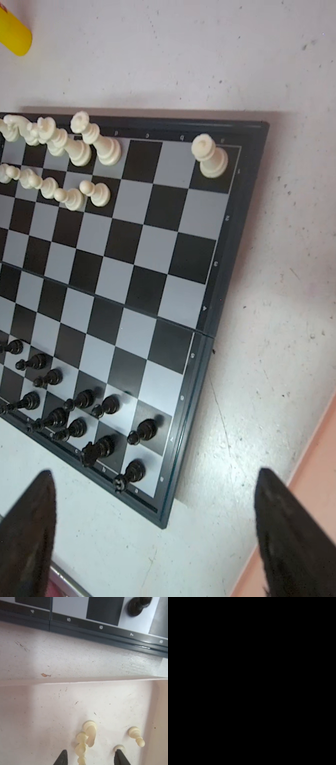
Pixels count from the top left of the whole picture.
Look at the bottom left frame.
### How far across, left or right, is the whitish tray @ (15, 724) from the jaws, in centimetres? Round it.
10 cm to the left.

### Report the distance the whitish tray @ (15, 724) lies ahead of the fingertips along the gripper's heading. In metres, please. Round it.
About 0.06 m.

